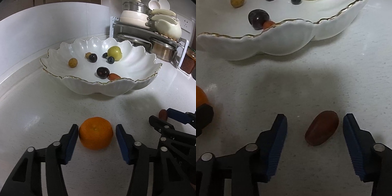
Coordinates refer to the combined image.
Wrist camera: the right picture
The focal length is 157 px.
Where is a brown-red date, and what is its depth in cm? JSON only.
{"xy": [322, 131], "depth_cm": 11.2}
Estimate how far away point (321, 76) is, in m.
0.159
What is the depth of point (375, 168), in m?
0.063
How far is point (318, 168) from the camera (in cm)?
10.5
